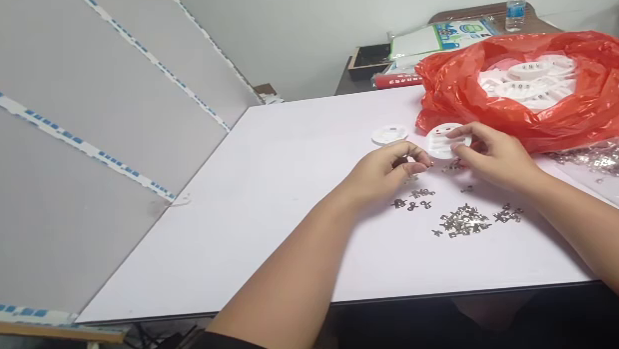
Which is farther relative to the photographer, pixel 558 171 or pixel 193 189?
pixel 193 189

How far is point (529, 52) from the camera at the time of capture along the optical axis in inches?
18.58

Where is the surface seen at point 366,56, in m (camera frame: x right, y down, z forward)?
(0.218, -0.627, 1.201)

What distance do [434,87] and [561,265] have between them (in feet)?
1.253

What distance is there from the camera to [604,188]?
0.312 m

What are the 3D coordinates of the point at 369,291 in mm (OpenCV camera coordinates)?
(67, 168, 355)

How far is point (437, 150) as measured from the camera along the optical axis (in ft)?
1.320

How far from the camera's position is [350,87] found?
1.073 meters

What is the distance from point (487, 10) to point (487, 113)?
4.017ft

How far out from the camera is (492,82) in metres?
0.478

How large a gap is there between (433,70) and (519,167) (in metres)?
0.325

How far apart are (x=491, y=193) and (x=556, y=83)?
0.893 feet

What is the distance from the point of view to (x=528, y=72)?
43.7 centimetres

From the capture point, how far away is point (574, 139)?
0.338 metres

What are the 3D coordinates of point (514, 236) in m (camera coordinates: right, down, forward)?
(0.232, 0.099, 0.322)

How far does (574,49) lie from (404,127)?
15.94 inches

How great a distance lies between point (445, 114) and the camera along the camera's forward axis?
1.518 ft

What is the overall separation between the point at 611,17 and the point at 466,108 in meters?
1.282

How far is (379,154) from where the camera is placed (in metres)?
0.360
